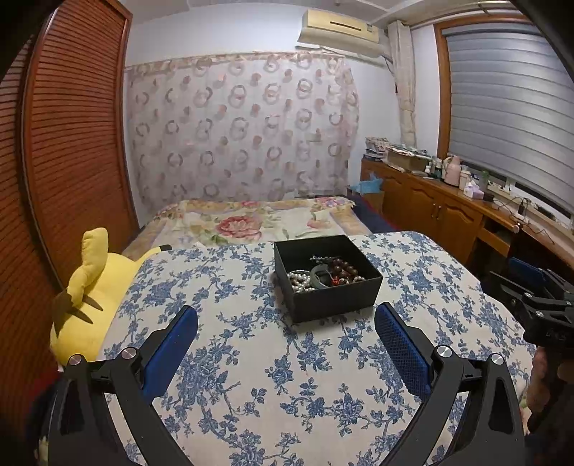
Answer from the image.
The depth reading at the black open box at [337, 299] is 27.5 cm.
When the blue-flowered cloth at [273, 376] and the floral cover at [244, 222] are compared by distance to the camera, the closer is the blue-flowered cloth.
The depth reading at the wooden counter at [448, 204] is 119.7 cm.
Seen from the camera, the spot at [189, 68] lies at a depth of 141.3 cm.
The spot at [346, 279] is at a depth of 32.0 cm.
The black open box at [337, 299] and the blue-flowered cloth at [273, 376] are 12.7 cm apart.
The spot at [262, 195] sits 219.8 cm from the camera.
